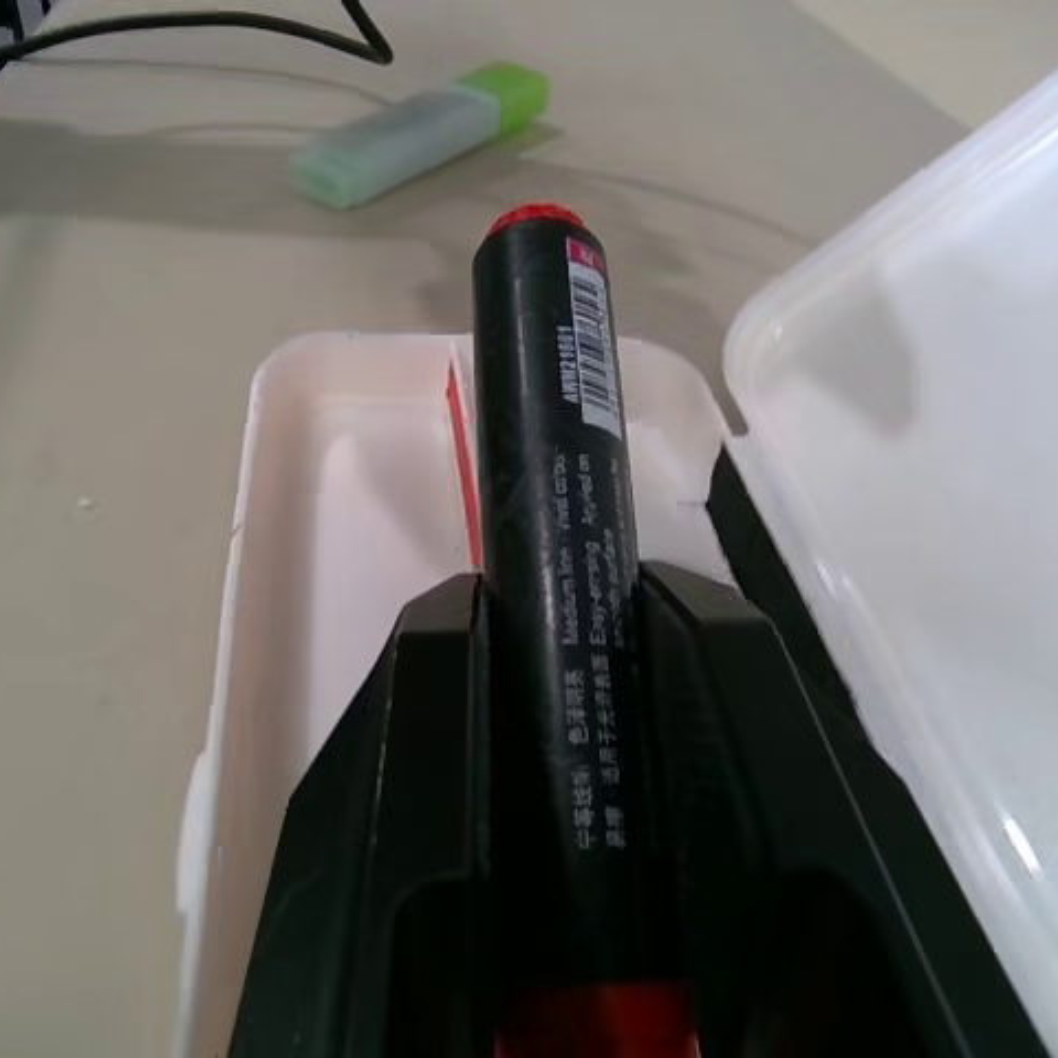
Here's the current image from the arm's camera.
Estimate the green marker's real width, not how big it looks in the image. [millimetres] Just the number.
24

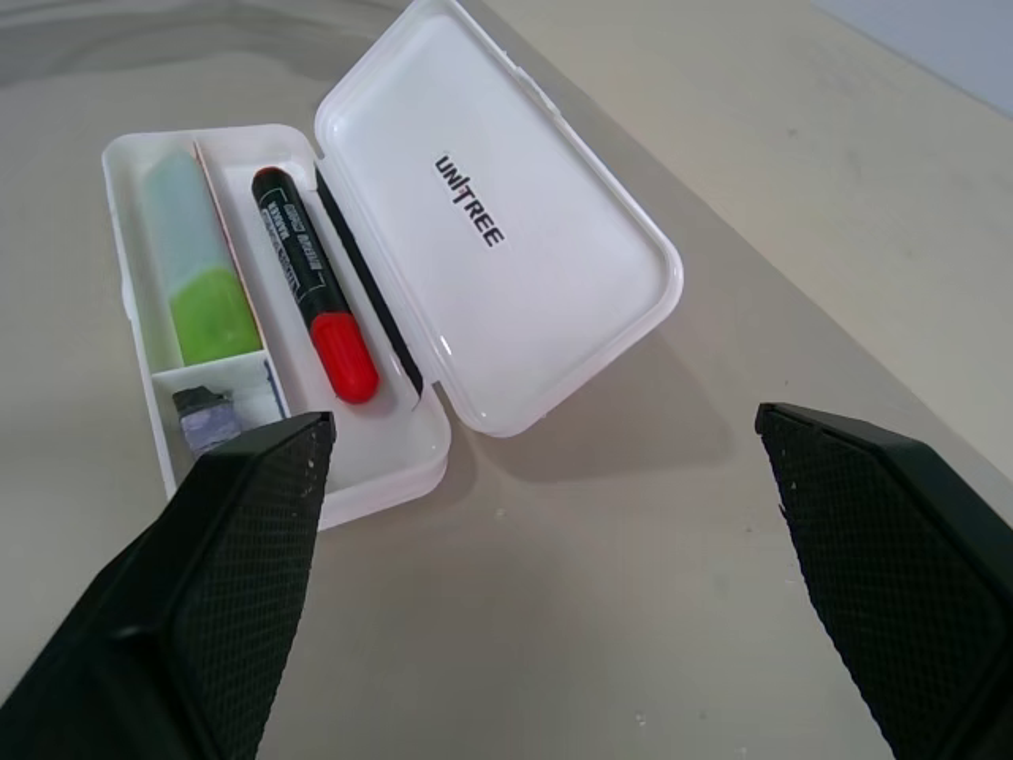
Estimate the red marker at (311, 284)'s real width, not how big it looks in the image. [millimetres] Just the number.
17

